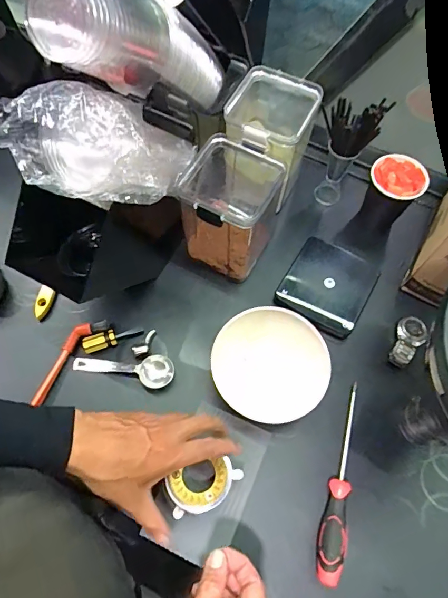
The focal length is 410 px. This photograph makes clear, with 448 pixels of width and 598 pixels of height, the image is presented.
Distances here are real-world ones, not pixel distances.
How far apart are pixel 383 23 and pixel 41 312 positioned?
61.2cm

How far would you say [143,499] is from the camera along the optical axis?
408 millimetres

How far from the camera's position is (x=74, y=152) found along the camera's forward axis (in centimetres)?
41.2

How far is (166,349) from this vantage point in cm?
56.9

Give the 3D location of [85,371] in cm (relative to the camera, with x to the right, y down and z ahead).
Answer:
(-18.7, 9.8, 54.9)

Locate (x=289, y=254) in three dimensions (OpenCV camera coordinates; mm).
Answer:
(100, -68, 623)

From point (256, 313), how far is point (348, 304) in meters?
0.143

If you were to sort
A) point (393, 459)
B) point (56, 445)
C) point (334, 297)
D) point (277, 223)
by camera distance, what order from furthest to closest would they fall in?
point (277, 223), point (334, 297), point (393, 459), point (56, 445)

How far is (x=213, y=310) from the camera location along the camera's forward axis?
595mm

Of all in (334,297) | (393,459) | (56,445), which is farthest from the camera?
(334,297)

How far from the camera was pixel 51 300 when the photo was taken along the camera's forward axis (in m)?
0.579

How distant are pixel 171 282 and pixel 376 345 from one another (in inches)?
11.91

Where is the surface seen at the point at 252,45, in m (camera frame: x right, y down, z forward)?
(0.037, -0.336, 0.538)

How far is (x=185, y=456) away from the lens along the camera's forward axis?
420mm

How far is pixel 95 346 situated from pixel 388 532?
429 millimetres

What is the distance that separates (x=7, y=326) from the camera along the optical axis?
1.872 feet

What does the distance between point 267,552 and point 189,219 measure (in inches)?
16.94

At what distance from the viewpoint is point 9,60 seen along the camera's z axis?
2.169 ft

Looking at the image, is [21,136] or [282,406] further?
[282,406]

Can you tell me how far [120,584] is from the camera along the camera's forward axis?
46.0 centimetres

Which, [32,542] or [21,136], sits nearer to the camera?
[32,542]

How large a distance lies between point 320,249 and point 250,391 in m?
0.255
